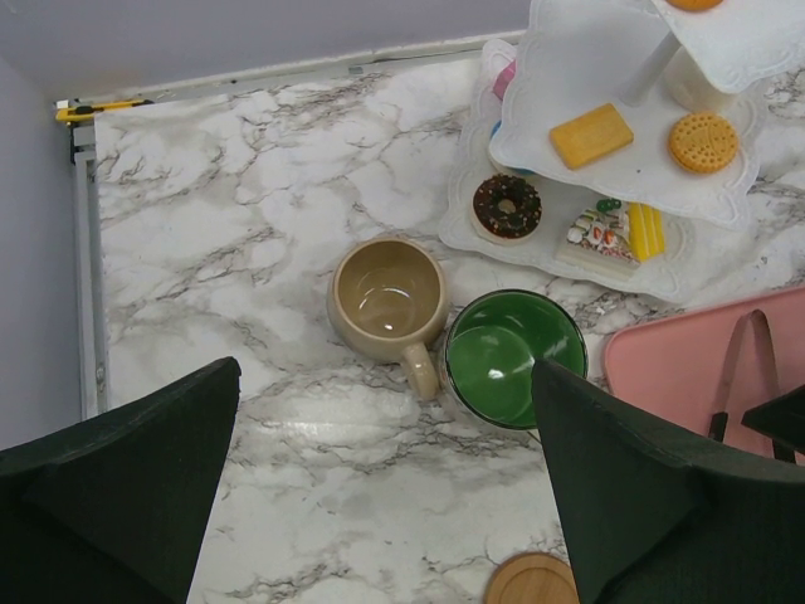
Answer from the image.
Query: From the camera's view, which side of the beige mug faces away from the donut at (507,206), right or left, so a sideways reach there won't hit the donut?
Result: left
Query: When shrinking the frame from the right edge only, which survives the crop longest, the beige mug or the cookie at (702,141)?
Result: the beige mug
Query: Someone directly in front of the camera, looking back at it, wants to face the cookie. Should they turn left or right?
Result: left
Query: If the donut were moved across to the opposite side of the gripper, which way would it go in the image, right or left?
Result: left
